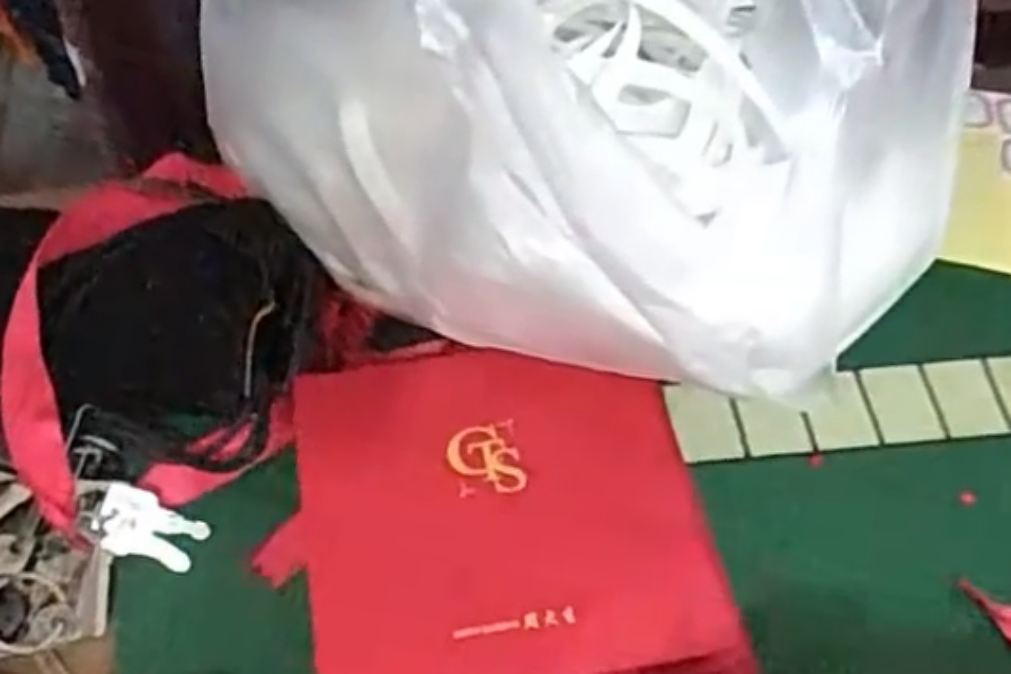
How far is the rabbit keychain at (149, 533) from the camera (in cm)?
43.2
